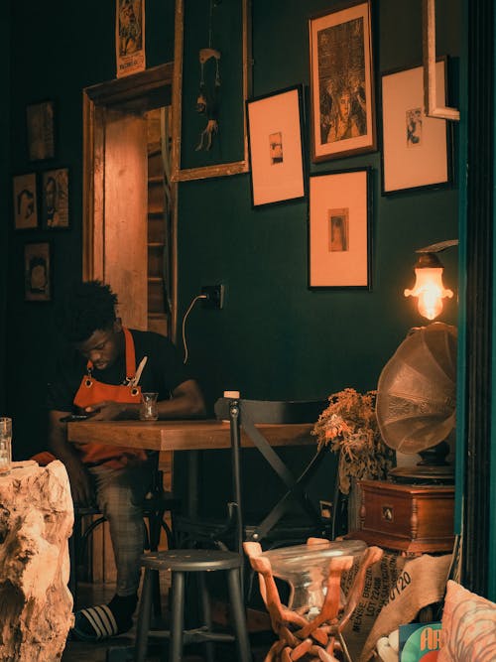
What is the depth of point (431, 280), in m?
4.484
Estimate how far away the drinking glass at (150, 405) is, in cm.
538.3
